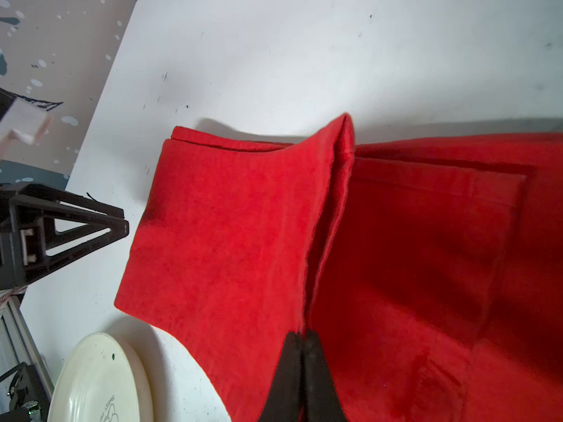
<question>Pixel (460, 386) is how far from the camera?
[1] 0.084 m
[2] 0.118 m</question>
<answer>[2]</answer>
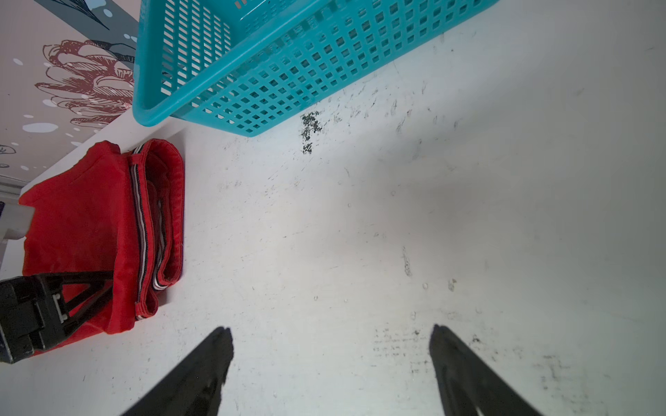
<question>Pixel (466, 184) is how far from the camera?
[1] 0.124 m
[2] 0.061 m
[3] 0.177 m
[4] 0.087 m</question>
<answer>[3]</answer>
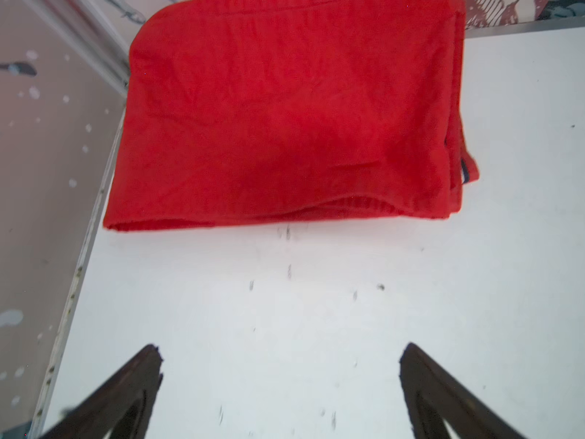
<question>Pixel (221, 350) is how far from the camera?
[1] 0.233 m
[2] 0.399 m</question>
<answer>[1]</answer>
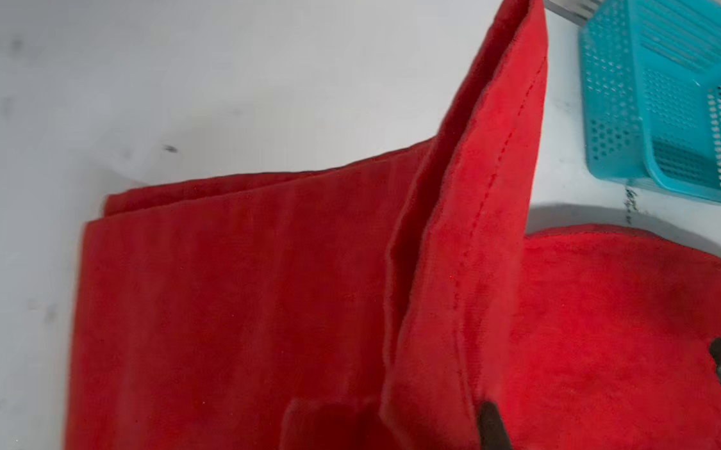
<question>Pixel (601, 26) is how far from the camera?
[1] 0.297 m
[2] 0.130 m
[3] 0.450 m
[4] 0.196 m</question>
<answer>[3]</answer>
